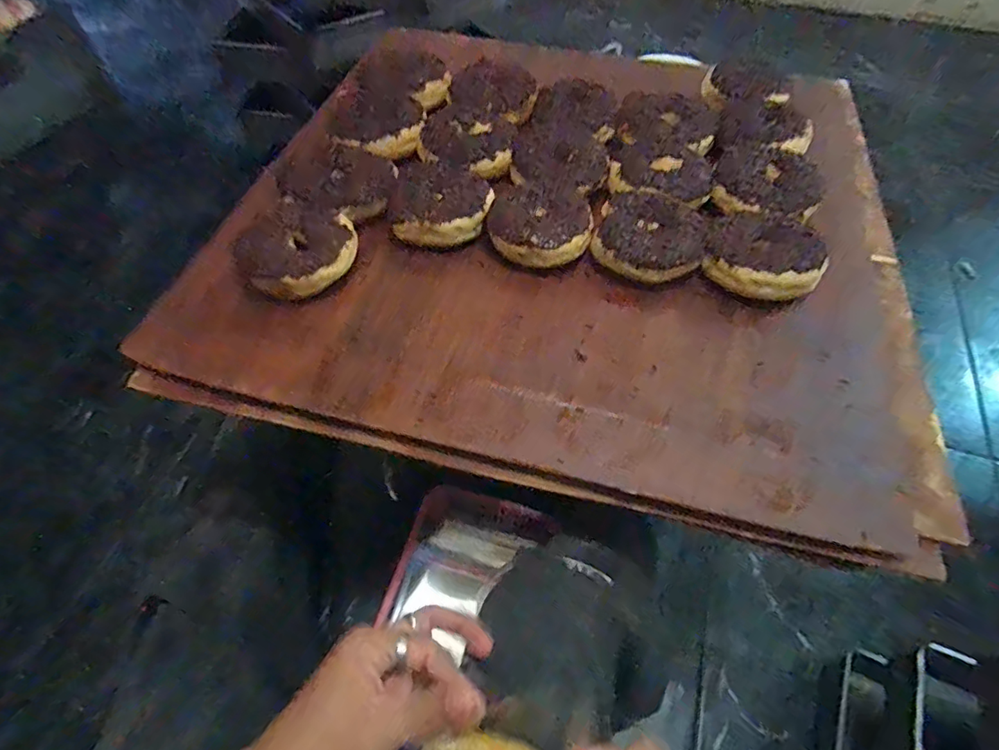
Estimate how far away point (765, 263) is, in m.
0.404
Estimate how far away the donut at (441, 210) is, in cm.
45.6
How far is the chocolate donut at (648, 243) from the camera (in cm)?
43.1
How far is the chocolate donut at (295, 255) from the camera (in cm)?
41.9
